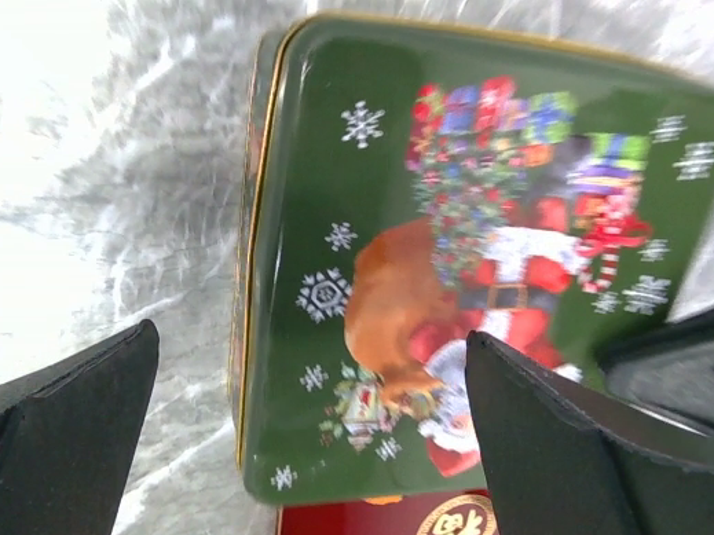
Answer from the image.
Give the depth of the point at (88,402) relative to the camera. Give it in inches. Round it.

4 inches or so.

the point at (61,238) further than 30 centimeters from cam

No.

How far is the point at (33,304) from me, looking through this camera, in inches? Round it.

Roughly 8 inches.

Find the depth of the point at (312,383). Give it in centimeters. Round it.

Depth: 18 centimeters.

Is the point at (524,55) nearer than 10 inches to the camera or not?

Yes.

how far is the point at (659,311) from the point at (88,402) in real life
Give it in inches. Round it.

I get 8 inches.

